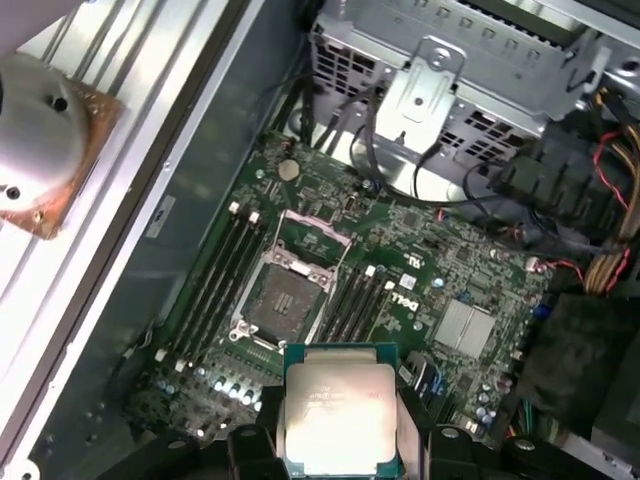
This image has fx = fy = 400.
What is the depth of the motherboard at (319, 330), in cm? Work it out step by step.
Physical size ≈ 30.6 cm
Edges: (192, 271), (495, 413)
Size in the image = √((495 - 192)² + (413 - 271)²) = 335 px
Depth = focal length · physical size / size in the image = 400 · 30.6 / 335 = 36.5 cm
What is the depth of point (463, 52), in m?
0.30
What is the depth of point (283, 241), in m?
0.37
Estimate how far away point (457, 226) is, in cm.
37.3
